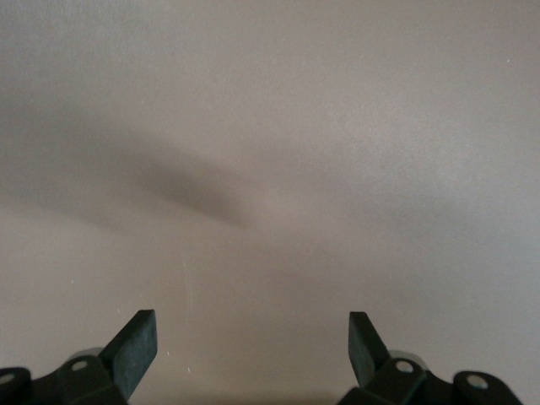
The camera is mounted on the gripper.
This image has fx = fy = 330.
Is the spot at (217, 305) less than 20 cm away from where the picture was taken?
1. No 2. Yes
1
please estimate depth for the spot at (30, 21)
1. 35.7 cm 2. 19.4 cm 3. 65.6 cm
2
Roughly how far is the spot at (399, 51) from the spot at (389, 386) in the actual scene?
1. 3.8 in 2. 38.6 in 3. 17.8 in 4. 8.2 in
4
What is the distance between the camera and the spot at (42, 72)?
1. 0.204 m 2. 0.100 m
1
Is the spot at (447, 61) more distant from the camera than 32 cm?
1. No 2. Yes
1
